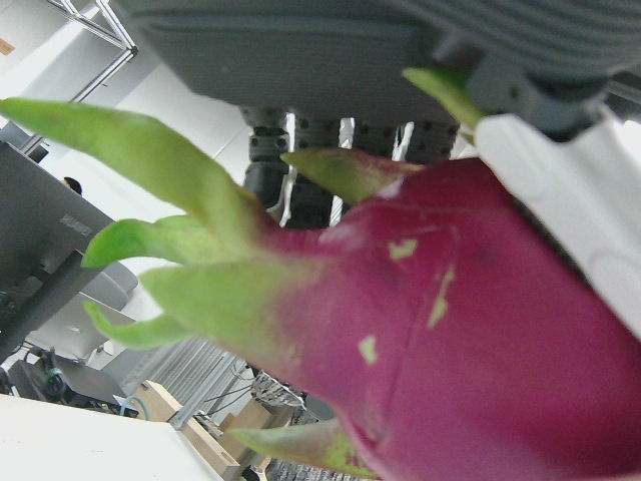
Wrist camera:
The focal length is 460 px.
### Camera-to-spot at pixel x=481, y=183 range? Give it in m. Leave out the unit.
0.078

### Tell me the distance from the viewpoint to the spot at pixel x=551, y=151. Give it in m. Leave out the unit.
0.062

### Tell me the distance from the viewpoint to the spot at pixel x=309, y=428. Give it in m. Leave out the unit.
0.111

